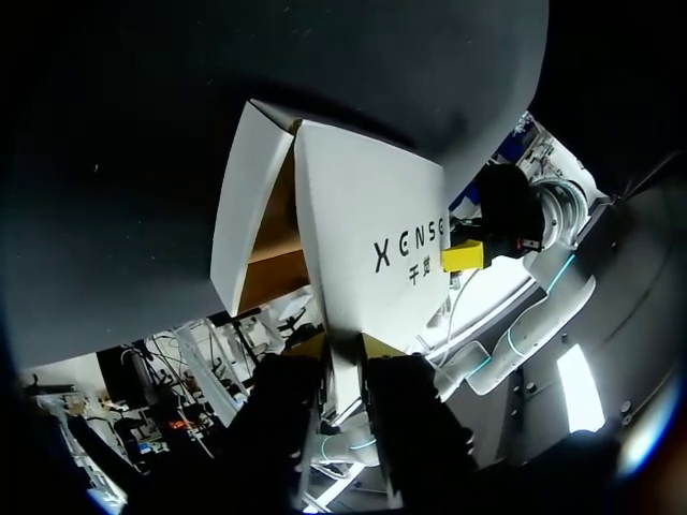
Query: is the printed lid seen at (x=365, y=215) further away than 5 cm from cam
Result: yes
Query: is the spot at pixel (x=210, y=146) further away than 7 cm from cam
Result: yes
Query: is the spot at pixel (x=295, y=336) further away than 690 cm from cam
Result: no
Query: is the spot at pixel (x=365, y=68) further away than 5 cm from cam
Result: yes
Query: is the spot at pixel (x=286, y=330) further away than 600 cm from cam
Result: no
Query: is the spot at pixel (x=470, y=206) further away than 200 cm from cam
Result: yes
